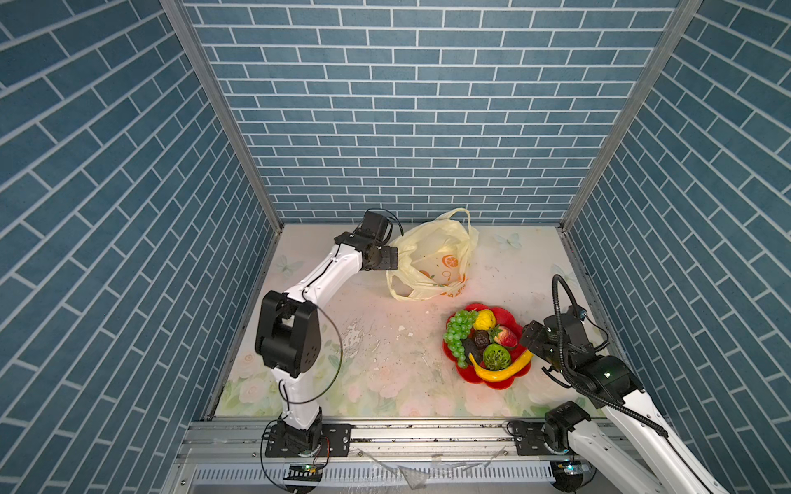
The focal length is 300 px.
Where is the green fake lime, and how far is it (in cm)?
(497, 356), 82.1 cm
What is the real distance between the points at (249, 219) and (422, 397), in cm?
83.0
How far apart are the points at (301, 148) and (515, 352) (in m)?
0.917
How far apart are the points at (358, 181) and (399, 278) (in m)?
0.421
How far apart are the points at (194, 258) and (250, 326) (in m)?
0.282
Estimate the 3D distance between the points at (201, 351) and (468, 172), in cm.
98.2
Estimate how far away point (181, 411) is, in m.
0.753
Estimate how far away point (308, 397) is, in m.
0.616
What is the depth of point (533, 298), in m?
1.025
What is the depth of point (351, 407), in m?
0.807
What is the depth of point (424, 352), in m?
0.899
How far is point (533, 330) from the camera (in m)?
0.711
